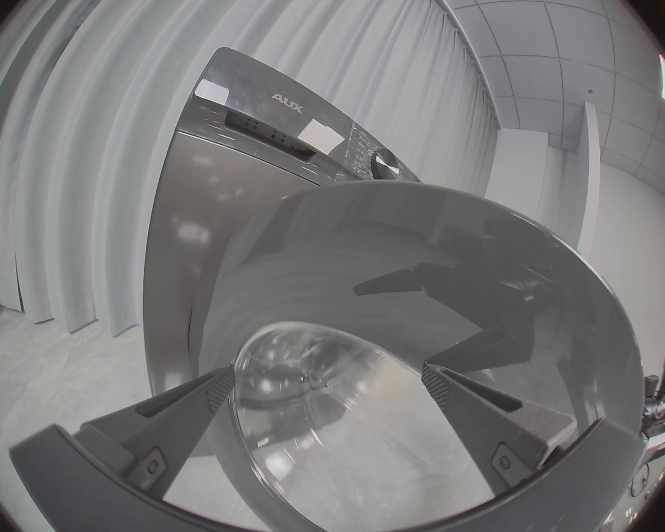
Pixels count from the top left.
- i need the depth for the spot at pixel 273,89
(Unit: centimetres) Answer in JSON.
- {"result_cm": 18.5}
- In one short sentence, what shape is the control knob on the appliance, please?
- The control knob is round.
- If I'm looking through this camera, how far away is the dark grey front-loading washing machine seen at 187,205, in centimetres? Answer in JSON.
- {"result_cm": 18.8}
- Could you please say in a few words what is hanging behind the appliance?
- A pale, pleated curtain
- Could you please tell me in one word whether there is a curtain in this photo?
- Yes
